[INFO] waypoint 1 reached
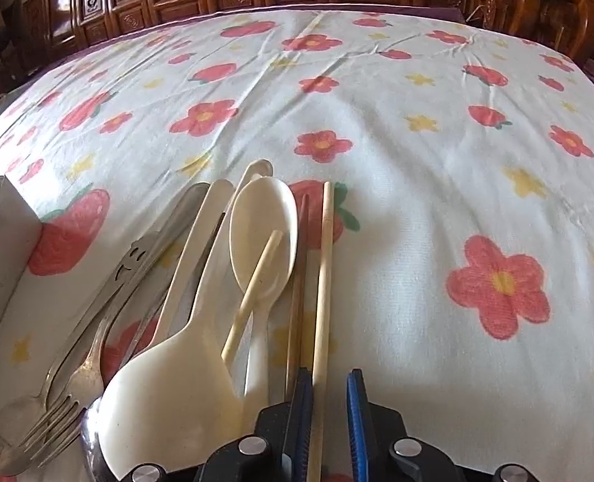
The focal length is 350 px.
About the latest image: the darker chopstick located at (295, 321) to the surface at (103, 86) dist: 0.44 meters
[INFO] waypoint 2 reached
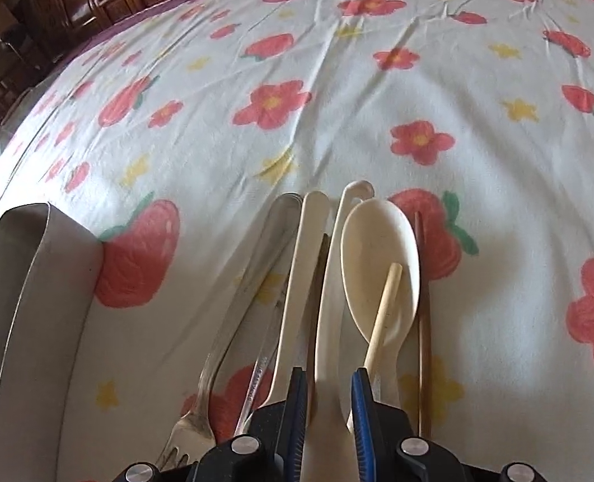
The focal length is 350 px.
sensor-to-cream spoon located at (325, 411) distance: 0.11 meters
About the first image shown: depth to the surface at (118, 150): 0.26 meters
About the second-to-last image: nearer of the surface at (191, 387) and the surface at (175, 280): The surface at (191, 387)
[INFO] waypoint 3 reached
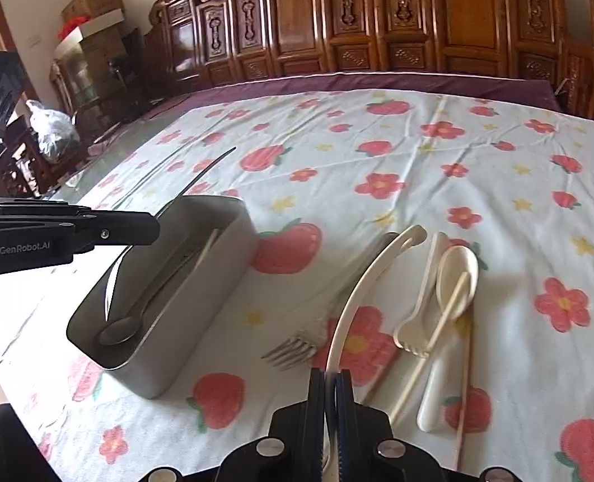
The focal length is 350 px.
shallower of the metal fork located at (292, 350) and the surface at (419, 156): The metal fork located at (292, 350)
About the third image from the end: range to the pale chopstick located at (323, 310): 0.14 meters
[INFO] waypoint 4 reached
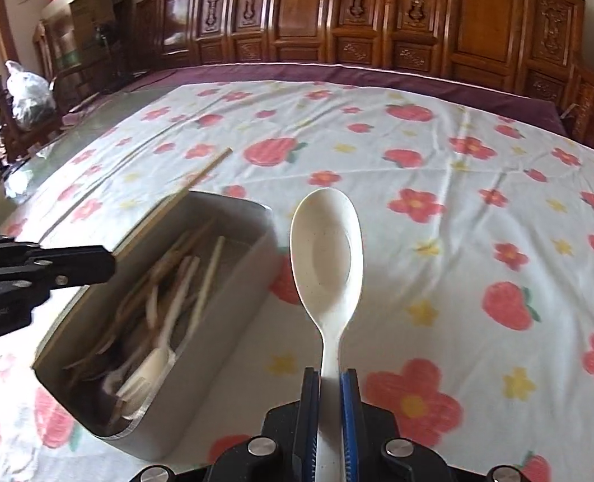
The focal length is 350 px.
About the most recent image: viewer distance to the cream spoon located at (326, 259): 0.15 meters
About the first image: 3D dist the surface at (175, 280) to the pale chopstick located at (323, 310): 0.07 meters
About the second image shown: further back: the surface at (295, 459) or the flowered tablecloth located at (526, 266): The flowered tablecloth located at (526, 266)
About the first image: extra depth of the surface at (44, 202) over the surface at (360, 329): 0.10 meters
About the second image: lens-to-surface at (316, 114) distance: 0.21 meters
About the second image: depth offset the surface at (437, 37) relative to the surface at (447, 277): 0.09 meters
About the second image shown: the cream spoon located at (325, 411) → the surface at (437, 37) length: 0.28 meters
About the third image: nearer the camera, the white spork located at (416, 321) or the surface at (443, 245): The white spork located at (416, 321)
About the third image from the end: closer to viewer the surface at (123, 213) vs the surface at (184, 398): The surface at (184, 398)
